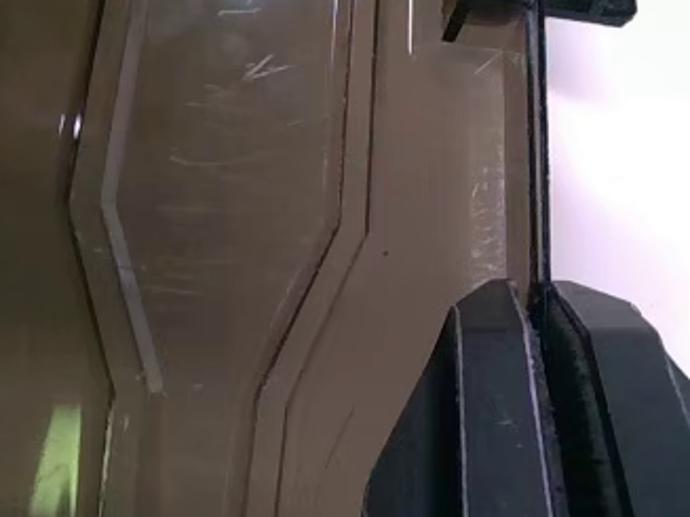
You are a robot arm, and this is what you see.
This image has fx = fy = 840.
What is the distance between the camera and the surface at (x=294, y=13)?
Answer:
13.6 cm
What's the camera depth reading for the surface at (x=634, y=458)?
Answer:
6.2 cm
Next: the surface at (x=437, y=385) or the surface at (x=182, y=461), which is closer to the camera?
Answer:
the surface at (x=437, y=385)
